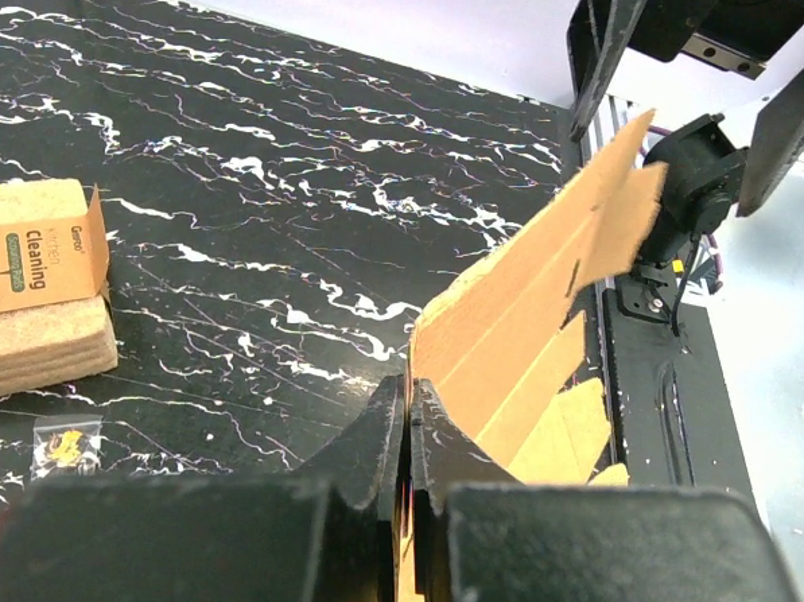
If a pan meant to centre the small plastic bag at [65, 439] went the right way but far too far, which edge of the view would the small plastic bag at [65, 439] drift toward, left or right?
=> right
In standard image coordinates, is the x value of the cardboard at [43, 248] greater than half the image width?
=> no
Would a gripper entering from the left border of the photo reach the small plastic bag at [65, 439] sooner than one entering from the right border?
=> yes
